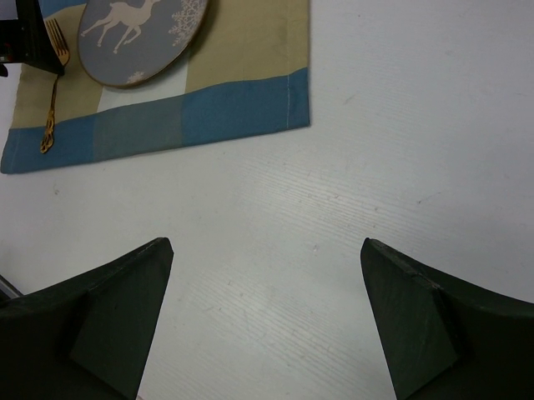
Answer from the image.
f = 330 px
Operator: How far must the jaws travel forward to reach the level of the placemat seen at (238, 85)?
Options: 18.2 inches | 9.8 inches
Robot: 9.8 inches
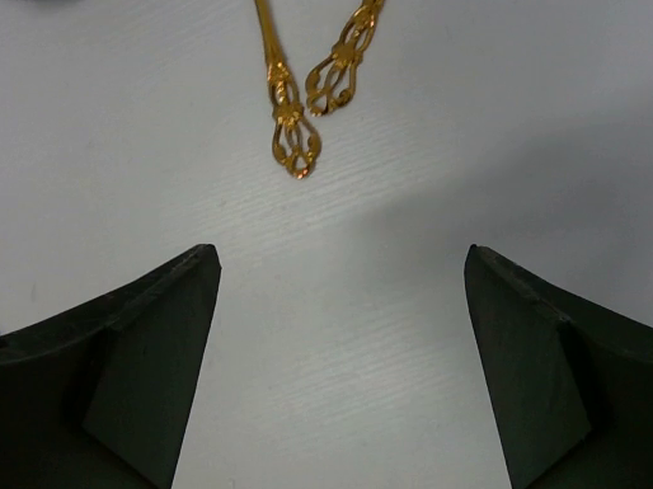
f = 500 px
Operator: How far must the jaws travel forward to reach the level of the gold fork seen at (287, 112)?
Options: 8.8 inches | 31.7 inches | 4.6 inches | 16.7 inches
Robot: 4.6 inches
